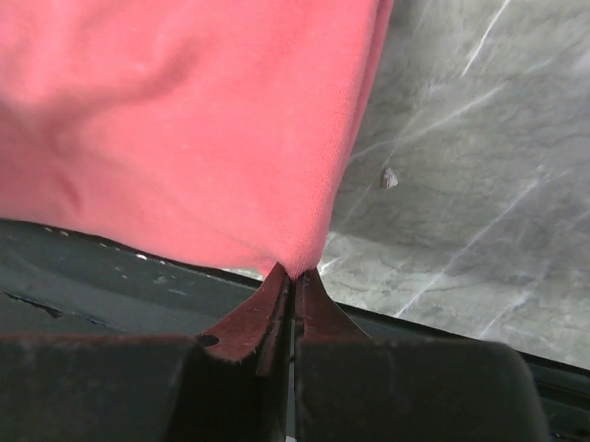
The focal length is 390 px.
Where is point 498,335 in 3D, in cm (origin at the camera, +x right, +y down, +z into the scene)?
(9.9, 5.6, 18.6)

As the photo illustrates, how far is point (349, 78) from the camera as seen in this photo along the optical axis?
0.137m

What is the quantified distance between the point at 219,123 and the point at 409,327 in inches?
5.35

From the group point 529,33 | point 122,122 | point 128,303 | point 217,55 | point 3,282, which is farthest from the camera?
point 3,282

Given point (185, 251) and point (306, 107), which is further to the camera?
point (185, 251)

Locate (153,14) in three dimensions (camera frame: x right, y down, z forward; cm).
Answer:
(-5.4, -7.9, 15.1)

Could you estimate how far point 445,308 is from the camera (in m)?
0.188

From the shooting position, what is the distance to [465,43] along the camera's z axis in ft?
0.446

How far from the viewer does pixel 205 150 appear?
0.169m

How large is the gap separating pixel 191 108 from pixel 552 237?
0.524 ft

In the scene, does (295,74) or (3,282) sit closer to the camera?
(295,74)

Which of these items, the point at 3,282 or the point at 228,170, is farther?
the point at 3,282

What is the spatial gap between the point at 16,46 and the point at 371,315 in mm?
207

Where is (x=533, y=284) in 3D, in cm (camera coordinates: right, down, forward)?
(10.6, 2.8, 16.9)

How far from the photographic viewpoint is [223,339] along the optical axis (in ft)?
0.247

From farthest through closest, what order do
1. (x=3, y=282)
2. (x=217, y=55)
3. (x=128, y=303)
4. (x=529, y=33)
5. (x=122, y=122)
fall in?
(x=3, y=282) → (x=128, y=303) → (x=122, y=122) → (x=217, y=55) → (x=529, y=33)

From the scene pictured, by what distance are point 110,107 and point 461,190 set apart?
0.511ft

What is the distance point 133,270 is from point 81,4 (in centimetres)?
13.9

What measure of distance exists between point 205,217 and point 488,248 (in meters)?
0.126

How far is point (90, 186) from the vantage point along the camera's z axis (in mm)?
199

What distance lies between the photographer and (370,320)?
8.01 inches

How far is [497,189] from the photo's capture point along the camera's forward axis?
155 millimetres

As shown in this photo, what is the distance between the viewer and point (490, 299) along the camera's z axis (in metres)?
0.179
